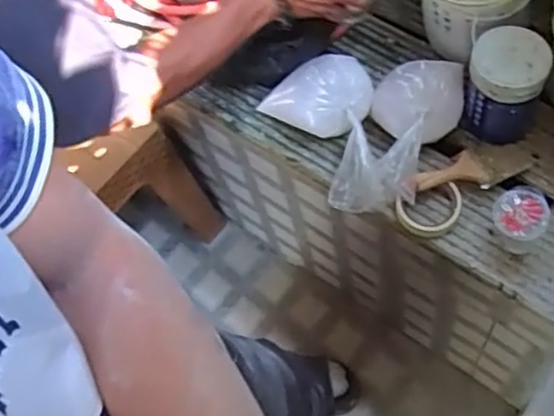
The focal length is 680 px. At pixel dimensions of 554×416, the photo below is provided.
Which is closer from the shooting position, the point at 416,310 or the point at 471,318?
the point at 471,318

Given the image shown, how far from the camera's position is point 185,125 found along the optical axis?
123.0cm

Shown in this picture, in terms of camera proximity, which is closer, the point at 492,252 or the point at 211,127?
the point at 492,252

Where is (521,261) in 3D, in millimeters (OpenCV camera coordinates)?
(341, 75, 934)

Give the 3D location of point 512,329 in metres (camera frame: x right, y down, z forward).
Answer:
(0.357, 0.184, 1.025)

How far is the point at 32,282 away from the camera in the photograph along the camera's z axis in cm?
34.8

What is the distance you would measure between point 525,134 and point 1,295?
0.840 metres

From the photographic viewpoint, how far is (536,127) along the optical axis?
99.4 centimetres

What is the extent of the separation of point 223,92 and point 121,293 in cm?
75.1

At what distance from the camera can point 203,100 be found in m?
1.110

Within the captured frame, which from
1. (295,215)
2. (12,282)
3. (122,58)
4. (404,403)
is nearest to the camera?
(12,282)

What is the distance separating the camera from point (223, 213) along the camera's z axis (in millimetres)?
1568

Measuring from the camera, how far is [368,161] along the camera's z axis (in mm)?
980

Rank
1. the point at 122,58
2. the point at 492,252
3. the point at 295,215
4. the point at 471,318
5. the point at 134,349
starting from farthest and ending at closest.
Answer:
the point at 295,215
the point at 471,318
the point at 492,252
the point at 122,58
the point at 134,349

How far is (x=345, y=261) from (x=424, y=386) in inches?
12.78

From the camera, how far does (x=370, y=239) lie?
110.3 centimetres

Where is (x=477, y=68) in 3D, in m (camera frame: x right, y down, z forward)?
(0.265, -0.184, 0.868)

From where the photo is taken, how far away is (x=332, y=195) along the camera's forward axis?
3.295 feet

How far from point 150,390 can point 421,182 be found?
0.680 m

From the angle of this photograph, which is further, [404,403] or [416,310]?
[404,403]

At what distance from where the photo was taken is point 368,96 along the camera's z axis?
1.000 metres

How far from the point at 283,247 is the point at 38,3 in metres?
0.944

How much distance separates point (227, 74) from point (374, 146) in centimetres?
26.5
